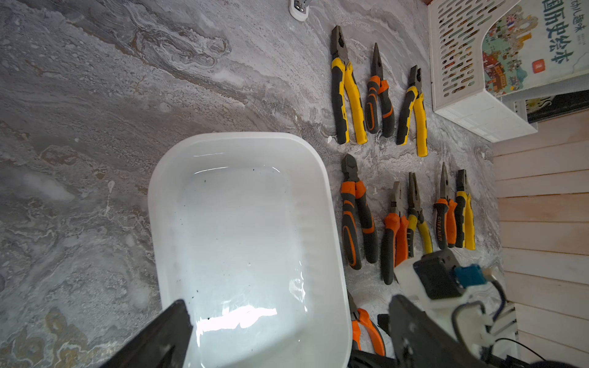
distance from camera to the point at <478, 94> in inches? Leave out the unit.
15.4

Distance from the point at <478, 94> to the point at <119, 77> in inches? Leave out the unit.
22.0

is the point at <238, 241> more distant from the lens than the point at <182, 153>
Yes.

